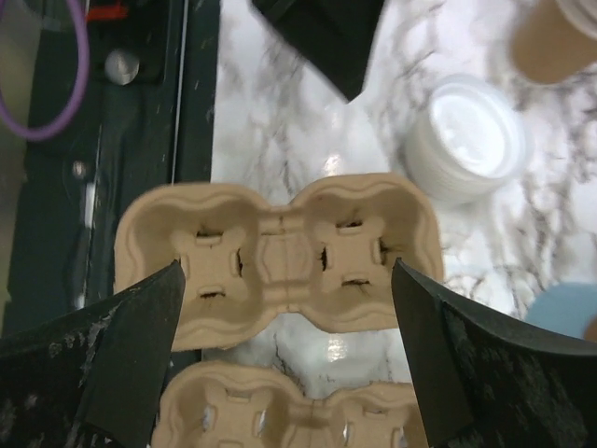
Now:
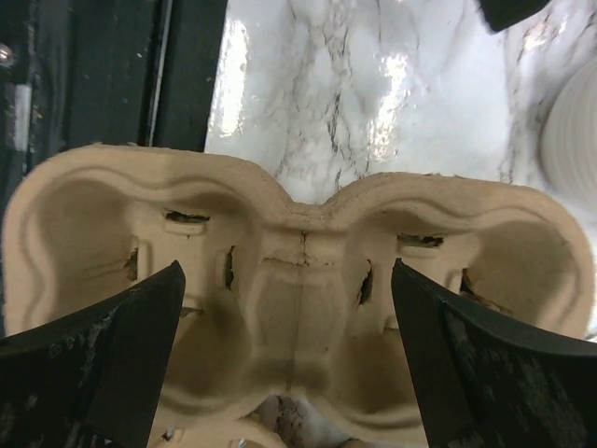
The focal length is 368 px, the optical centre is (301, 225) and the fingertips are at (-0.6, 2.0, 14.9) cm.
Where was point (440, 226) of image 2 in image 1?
[349, 199]
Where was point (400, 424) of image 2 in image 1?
[358, 317]
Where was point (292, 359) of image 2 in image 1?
[287, 287]
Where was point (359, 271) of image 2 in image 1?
[317, 244]
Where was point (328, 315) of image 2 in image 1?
[302, 254]
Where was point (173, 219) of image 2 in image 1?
[201, 236]
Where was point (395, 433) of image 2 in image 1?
[356, 321]
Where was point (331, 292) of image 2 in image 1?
[301, 242]
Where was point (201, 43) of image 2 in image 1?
[199, 147]
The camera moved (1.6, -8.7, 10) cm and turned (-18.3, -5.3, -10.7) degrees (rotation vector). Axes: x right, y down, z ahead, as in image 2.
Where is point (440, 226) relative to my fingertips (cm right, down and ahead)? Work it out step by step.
Match in image 1: (349, 199)
Lens distortion: small
With the camera's turn undone = (349, 199) rotated by (18.3, 5.3, 10.7) degrees = (405, 87)
Disparity in y = 87 - 226 = -139 px
Pixels from centre = 87 - 225 = -138 px
Depth = (focal length * move down - pixels from centre * move ahead) / disparity = (368 * (-8.7) - (-138) * 10) / (-139) = (-3201.6 - (-1380)) / (-139) = -1821.6 / (-139) = 13.1 cm
Right of the camera = (x - centre x) * depth / focal length = (440 - 301) * 13.1 / 368 = 4.9 cm
Down from the camera = (y - centre y) * depth / focal length = (226 - 225) * 13.1 / 368 = 0.0 cm
From the fingertips = (right, down, depth) - fingertips = (4.9, 0.0, 13.1) - (-0.6, 2.0, 14.9) = (5.5, -2.0, -1.8) cm
Between the fingers? no
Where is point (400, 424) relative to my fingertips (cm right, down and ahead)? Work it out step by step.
Match in image 1: (358, 317)
Lens distortion: small
With the camera's turn undone = (358, 317) rotated by (18.3, 5.3, 10.7) degrees = (384, 211)
Disparity in y = 211 - 424 = -213 px
Pixels from centre = 211 - 225 = -14 px
Depth = (focal length * move down - pixels from centre * move ahead) / disparity = (368 * (-8.7) - (-14) * 10) / (-213) = (-3201.6 - (-140)) / (-213) = -3061.6 / (-213) = 14.4 cm
Right of the camera ~ 4.0 cm
Down from the camera ~ 7.9 cm
From the fingertips = (right, down, depth) - fingertips = (4.0, 7.9, 14.4) - (-0.6, 2.0, 14.9) = (4.6, 5.9, -0.5) cm
Between the fingers? no
